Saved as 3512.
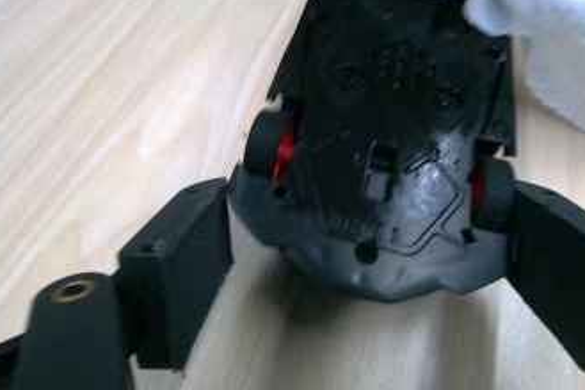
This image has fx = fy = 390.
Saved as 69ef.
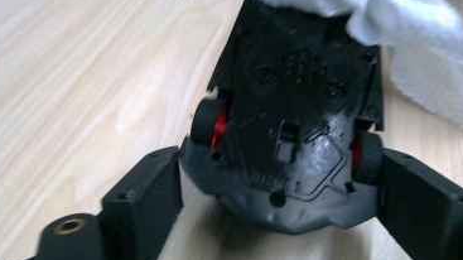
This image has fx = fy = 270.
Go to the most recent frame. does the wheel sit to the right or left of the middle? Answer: right
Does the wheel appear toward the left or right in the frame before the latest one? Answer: right
